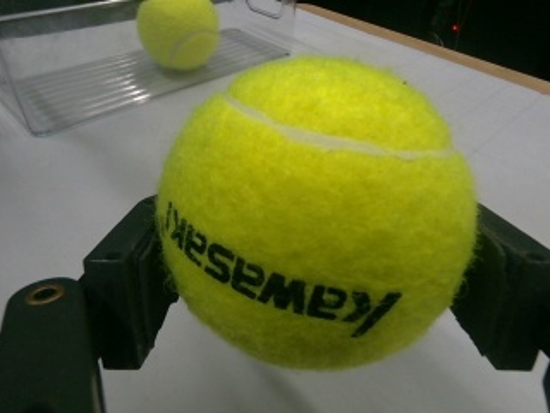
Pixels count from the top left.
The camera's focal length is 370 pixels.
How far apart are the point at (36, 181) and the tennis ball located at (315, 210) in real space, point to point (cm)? 21.3 centimeters.
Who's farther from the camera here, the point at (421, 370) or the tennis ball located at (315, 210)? The point at (421, 370).
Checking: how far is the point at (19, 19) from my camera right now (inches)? 8.0 inches.
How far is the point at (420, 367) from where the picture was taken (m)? 0.144 meters.
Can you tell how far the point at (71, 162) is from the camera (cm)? 22.2 centimeters.
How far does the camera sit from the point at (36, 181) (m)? 0.207 meters.
